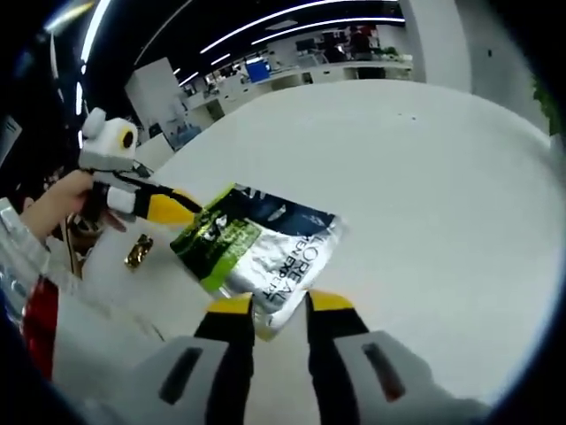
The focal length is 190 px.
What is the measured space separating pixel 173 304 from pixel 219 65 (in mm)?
5595

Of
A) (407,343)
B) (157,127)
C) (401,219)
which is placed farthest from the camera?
(157,127)

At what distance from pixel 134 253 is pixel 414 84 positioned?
1001 millimetres

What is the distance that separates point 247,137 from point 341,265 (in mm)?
355

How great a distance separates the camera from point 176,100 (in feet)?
9.52

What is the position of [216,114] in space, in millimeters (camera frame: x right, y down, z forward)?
(-1285, -1902, 3161)

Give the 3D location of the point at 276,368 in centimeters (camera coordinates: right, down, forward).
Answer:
(-0.3, 10.3, 8.9)

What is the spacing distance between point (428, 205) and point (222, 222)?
8.51 inches

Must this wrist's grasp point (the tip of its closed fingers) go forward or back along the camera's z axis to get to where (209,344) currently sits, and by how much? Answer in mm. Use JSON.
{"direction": "back", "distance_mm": 75}

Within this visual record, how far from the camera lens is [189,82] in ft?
12.16

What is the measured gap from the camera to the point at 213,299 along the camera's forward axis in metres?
0.14

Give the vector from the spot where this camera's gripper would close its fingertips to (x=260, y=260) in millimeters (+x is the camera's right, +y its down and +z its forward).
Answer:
(-29, -13, 25)

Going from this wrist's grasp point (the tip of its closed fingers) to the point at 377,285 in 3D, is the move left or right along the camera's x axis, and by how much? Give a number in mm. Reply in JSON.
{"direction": "right", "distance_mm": 56}

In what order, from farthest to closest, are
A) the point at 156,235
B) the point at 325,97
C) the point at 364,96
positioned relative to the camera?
the point at 325,97
the point at 364,96
the point at 156,235

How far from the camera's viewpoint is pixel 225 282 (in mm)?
148

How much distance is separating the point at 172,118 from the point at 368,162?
4.43 metres

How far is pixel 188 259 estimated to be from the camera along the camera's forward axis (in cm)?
17.9

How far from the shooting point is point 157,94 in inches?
111.15

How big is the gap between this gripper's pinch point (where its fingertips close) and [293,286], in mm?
3

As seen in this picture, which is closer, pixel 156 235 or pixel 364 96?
pixel 156 235

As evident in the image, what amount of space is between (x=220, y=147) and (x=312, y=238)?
352 mm

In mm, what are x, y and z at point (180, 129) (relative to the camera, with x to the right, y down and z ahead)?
(-2120, -1714, 3240)

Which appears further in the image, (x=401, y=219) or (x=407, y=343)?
(x=401, y=219)

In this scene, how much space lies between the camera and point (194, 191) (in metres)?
0.29

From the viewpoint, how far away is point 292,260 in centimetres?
14.4

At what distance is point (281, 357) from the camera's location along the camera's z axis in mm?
94

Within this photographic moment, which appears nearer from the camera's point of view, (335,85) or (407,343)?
(407,343)
